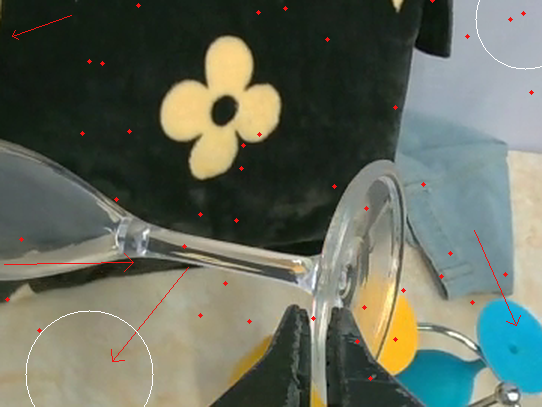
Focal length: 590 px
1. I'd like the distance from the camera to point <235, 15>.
18.8 inches
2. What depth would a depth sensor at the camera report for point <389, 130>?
23.4 inches
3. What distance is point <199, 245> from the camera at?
7.3 inches
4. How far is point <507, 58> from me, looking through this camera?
31.5 inches
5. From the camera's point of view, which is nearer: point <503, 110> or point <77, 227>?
point <77, 227>
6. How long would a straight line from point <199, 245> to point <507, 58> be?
29.1 inches
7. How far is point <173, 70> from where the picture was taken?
17.9 inches
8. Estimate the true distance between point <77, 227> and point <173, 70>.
10.8 inches
